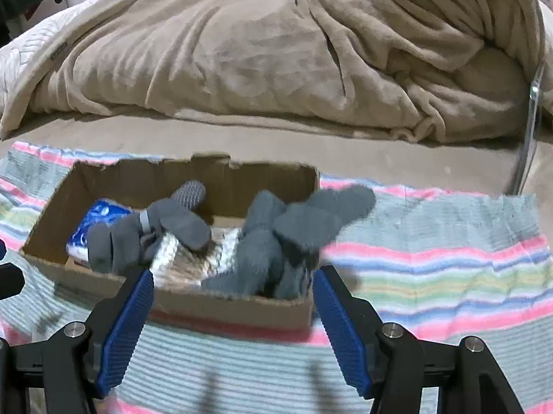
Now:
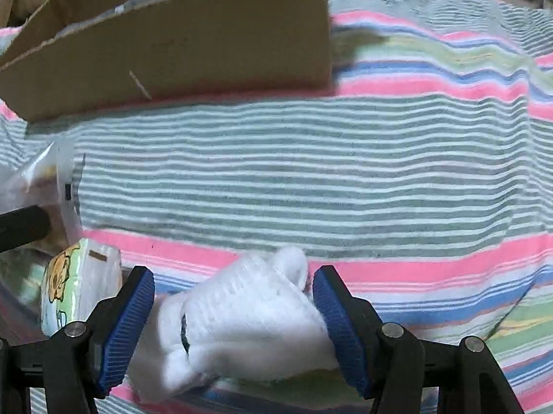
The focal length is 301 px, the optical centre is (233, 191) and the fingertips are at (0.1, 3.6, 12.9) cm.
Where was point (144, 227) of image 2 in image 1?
[167, 413]
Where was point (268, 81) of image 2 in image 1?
[262, 326]
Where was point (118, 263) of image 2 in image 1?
out of view
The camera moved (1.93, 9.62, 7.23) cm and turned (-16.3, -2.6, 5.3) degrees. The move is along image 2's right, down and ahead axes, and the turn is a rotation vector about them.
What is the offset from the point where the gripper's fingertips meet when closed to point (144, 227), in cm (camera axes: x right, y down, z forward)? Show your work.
In image 1: (167, 413)
Lens distortion: too large to triangulate
Depth ≈ 14.9 cm
Right of the camera ≈ -4.6 cm
Down from the camera ≈ 1.9 cm
Offset = (right, down, depth) - fingertips = (-4.6, 1.9, 14.9) - (0.1, 3.6, 12.9) = (-4.7, -1.7, 2.0) cm
Between the fingers? no
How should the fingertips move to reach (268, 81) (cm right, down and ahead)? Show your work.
In image 1: (262, 326)
Lens distortion: too large to triangulate
Depth ≈ 15.5 cm
Right of the camera ≈ 1.9 cm
Down from the camera ≈ -6.0 cm
Offset = (right, down, depth) - fingertips = (1.9, -6.0, 15.5) - (0.1, 3.6, 12.9) = (1.8, -9.6, 2.6) cm
Between the fingers? no
